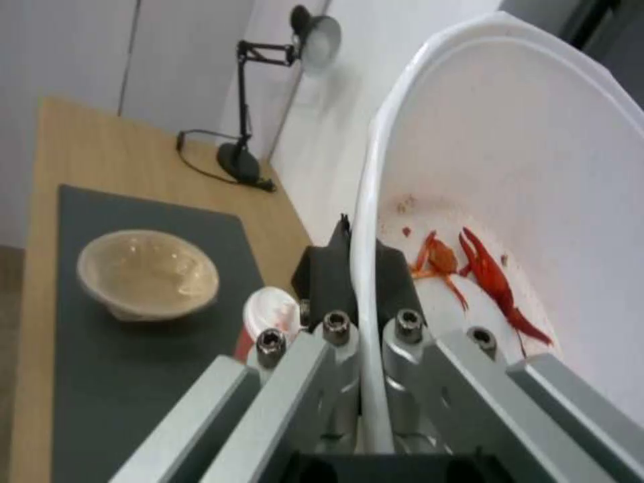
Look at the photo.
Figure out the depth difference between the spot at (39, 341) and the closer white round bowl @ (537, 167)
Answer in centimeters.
26.9cm

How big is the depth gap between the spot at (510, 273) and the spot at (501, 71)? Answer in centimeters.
4.2cm

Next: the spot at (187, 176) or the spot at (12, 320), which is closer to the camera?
the spot at (187, 176)

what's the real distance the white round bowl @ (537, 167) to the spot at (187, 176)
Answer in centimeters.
87.3cm

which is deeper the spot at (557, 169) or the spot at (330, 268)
the spot at (557, 169)

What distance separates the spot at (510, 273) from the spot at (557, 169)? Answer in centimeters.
5.3cm

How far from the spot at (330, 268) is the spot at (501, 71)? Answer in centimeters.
12.5cm

